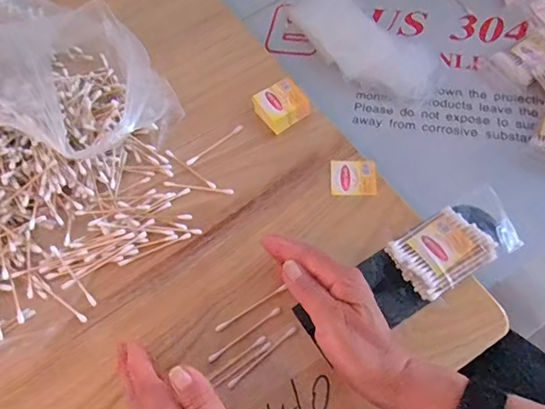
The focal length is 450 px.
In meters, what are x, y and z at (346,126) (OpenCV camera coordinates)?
(0.090, -0.095, 0.542)

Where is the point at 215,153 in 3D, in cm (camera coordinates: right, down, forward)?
(-5.9, -5.2, 46.6)

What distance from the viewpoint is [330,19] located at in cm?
59.7

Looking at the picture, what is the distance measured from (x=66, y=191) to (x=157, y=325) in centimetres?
16.0

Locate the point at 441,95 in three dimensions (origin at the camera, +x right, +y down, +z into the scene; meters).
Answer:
(0.205, -0.132, 0.544)

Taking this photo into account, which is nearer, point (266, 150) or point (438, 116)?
point (266, 150)

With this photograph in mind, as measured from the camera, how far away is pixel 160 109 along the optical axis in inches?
18.99

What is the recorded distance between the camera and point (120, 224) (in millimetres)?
423

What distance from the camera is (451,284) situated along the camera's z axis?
1.241 ft

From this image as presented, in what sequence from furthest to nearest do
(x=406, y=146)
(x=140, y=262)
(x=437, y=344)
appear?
(x=406, y=146), (x=140, y=262), (x=437, y=344)

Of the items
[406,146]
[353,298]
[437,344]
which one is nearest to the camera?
[353,298]

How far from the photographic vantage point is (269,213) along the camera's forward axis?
16.93 inches

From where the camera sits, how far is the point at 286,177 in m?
0.449

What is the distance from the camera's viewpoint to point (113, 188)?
0.445 m

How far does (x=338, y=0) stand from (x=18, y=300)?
0.520 meters

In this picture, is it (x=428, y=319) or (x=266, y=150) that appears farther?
(x=266, y=150)

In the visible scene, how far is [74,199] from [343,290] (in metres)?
0.276

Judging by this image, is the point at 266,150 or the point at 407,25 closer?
the point at 266,150

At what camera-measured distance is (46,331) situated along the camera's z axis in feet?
1.280

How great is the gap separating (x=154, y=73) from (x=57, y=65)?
13.0cm

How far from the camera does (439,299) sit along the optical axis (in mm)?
380

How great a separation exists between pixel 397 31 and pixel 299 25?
0.426 feet

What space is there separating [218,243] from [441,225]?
0.668 feet
